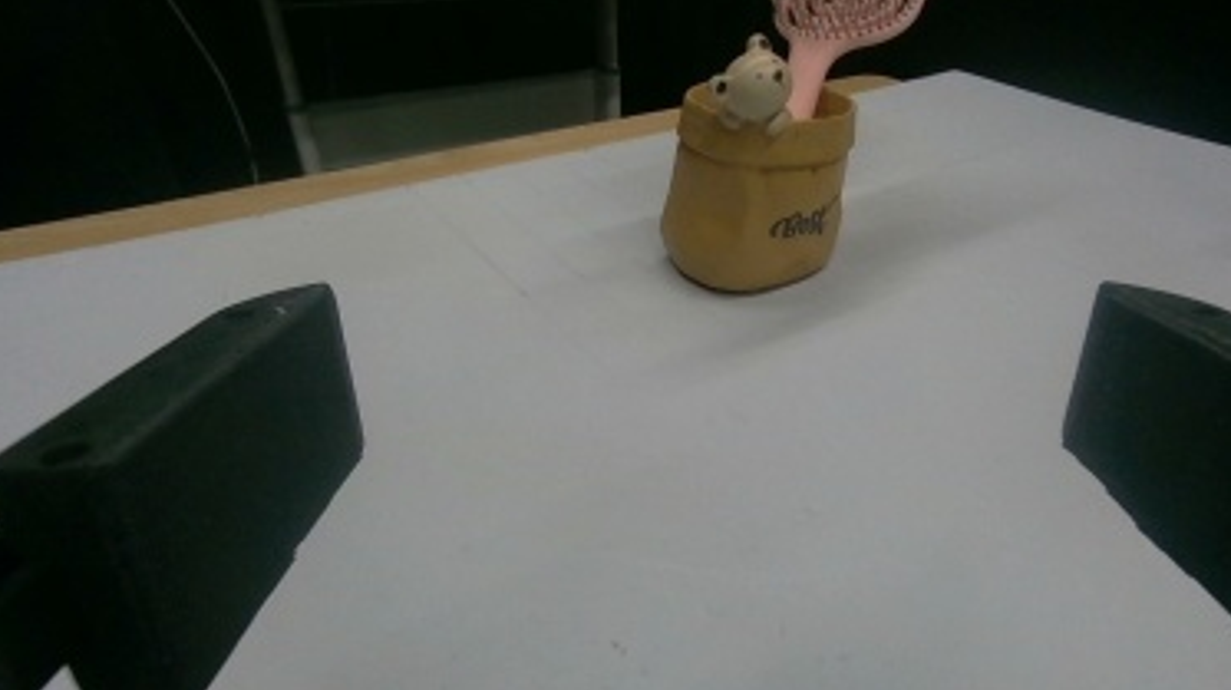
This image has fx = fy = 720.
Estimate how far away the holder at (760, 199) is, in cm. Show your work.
Real span ≈ 7.3 cm
Opposite edges: (675, 173), (838, 199)
Apparent span = √((838 − 675)² + (199 − 173)²) = 165 px
Distance from the camera = focal length × real span ÷ apparent span = 720 × 7.3 ÷ 165 = 31.9 cm
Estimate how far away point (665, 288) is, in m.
0.33
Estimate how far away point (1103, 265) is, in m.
0.37
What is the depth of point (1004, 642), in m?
0.19
